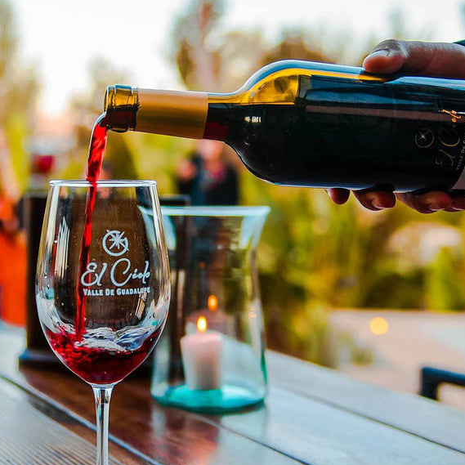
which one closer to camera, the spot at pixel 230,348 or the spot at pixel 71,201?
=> the spot at pixel 71,201
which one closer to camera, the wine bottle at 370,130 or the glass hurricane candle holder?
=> the wine bottle
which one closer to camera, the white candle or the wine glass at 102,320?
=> the wine glass
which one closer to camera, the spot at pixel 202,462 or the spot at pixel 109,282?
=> the spot at pixel 109,282
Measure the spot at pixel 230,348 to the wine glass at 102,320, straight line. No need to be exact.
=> approximately 11 inches
